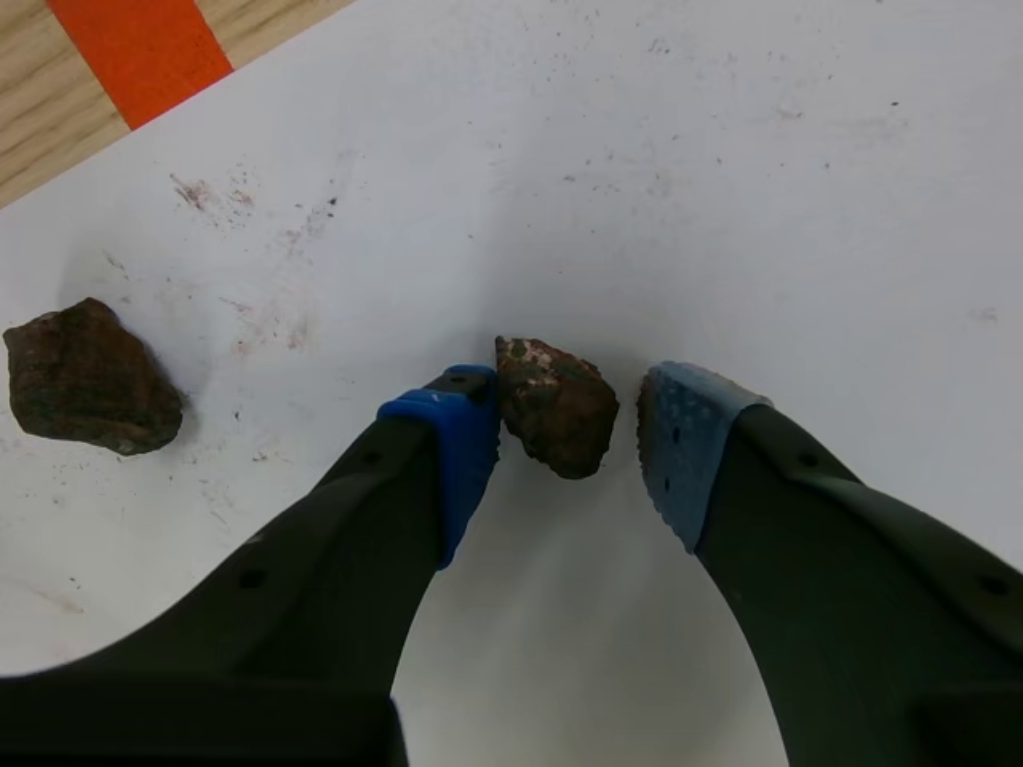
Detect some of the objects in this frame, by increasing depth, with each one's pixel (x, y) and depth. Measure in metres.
- orange tape strip: [149, 56], 0.096 m
- brown rock: [75, 374], 0.101 m
- brown rock: [563, 413], 0.119 m

